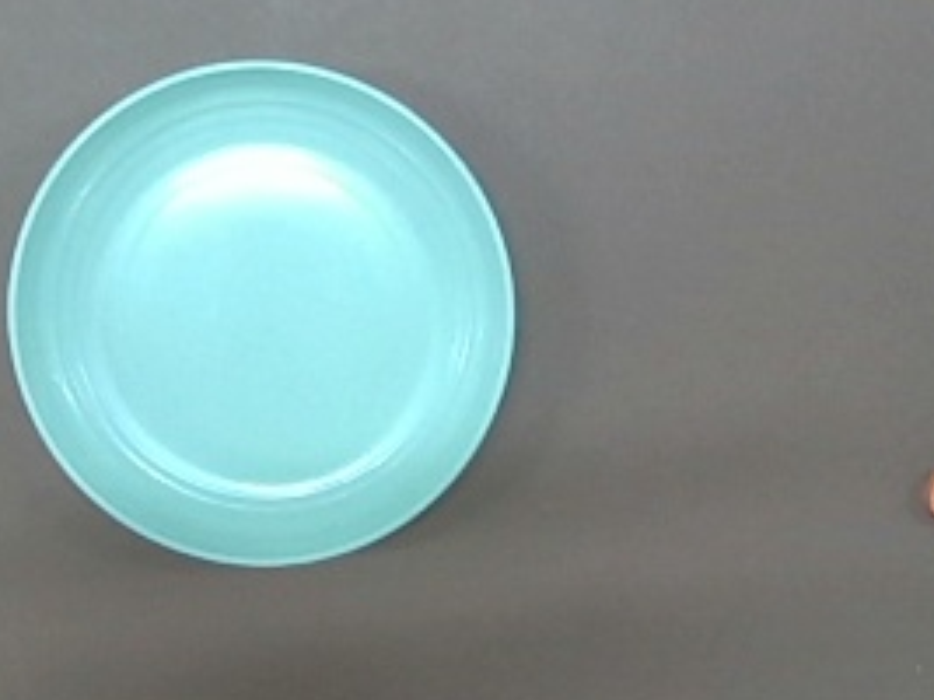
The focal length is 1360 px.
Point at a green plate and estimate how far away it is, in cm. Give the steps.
Pixel: (257, 313)
Opposite edges: (262, 61), (262, 565)
Span in the image = 565 - 61 = 504 px
True span ≈ 19.8 cm
Depth = focal length · true span / span in the image = 1360 · 19.8 / 504 = 53.4 cm
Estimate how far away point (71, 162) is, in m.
0.52
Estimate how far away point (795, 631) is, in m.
0.58
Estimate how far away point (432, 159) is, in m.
0.53
